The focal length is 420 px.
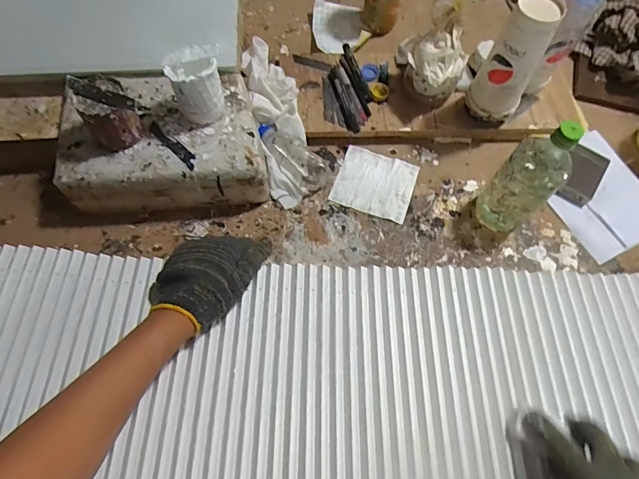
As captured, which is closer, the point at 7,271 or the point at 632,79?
the point at 7,271

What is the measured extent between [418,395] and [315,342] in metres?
0.127

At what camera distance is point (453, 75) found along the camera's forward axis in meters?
0.683

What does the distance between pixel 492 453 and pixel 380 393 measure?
12.8 cm

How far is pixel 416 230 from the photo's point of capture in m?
0.664

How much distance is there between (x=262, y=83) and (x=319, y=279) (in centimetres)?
36.7

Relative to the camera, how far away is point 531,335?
0.499 meters

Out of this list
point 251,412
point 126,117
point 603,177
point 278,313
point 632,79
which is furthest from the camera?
point 632,79

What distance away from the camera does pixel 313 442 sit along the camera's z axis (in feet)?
1.397

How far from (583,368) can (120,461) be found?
0.512 m

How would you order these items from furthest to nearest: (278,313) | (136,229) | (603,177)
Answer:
(603,177) > (136,229) > (278,313)

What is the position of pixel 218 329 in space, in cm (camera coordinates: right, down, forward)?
(-11.4, 10.1, 47.0)

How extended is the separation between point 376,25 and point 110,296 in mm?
697

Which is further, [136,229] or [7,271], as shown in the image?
[136,229]

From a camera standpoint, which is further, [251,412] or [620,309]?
[620,309]

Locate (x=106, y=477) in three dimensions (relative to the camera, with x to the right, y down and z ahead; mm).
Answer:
(-204, 228, 400)

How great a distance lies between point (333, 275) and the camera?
1.671 ft

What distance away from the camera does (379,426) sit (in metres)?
0.437

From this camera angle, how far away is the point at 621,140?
0.782 meters

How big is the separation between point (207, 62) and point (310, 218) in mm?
264

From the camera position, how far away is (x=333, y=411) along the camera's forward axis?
443 millimetres

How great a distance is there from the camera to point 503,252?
658 mm

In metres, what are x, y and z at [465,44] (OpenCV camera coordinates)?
(0.311, -0.415, 0.888)
